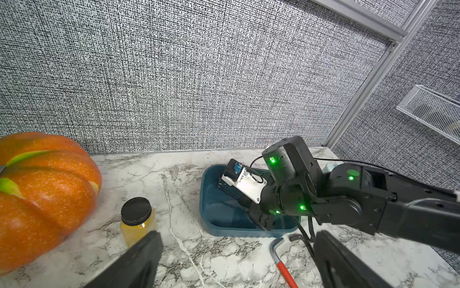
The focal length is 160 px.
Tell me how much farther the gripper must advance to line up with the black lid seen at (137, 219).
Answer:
0.116 m.
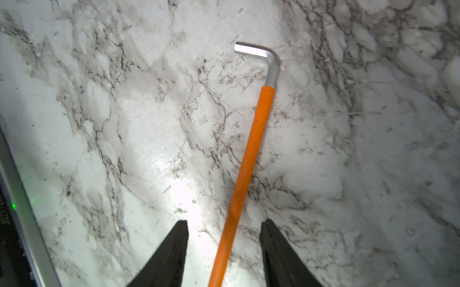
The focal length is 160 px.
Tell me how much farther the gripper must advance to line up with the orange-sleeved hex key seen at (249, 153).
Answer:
0.049 m.
